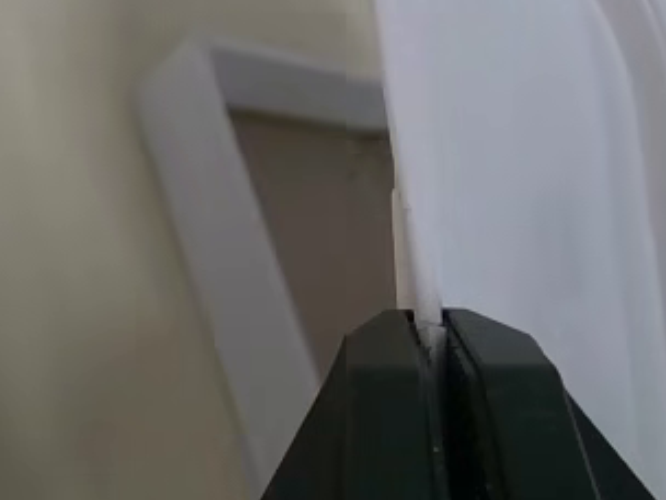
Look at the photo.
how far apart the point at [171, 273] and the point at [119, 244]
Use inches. 0.4
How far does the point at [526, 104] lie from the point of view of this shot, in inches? 5.9
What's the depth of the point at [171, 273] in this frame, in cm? 16.2
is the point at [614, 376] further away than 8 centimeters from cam Yep
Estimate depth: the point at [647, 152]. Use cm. 17.4
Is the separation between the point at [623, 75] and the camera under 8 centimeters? Nope
